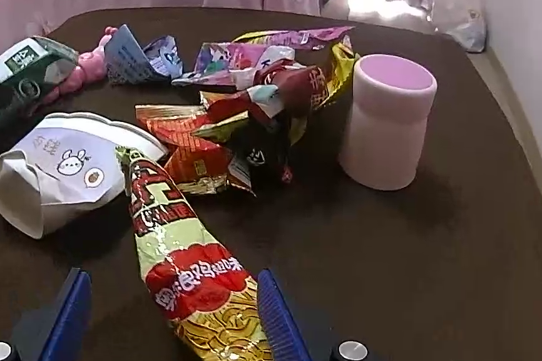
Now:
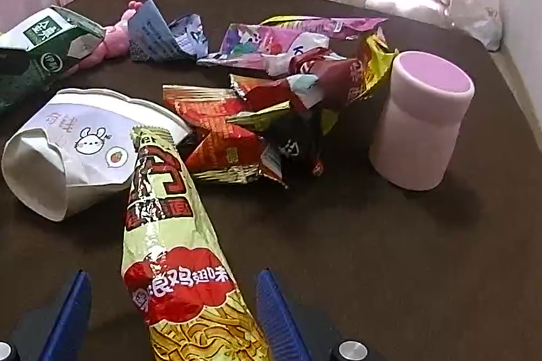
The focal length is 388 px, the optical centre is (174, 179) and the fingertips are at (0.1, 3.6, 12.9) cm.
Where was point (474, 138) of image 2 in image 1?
[448, 136]
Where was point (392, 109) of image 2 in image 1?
[355, 112]
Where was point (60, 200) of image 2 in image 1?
[37, 219]
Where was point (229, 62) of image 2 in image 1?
[201, 80]
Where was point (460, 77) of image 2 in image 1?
[422, 74]
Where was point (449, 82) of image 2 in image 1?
[411, 80]
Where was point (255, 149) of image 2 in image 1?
[222, 161]
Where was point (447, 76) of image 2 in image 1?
[409, 75]
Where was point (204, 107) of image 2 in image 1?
[175, 124]
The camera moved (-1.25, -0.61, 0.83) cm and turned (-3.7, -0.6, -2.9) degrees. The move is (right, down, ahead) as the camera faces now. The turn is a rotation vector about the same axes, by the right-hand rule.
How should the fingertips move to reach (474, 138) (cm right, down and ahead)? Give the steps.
In image 1: (448, 136)
Lens distortion: too large to triangulate
Estimated depth ≈ 22.2 cm
Right of the camera ≈ 22.2 cm
Down from the camera ≈ -3.0 cm
Offset = (right, down, depth) - fingertips = (22.2, -3.0, 22.2) - (0.1, 3.6, 12.9) = (22.1, -6.6, 9.3) cm
Between the fingers? no
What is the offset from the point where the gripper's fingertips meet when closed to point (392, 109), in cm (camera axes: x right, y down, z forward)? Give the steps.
In image 1: (355, 112)
Lens distortion: too large to triangulate
Estimated depth ≈ 18.5 cm
Right of the camera ≈ 11.9 cm
Down from the camera ≈ -3.8 cm
Offset = (right, down, depth) - fingertips = (11.9, -3.8, 18.5) - (0.1, 3.6, 12.9) = (11.8, -7.4, 5.6) cm
Between the fingers? no
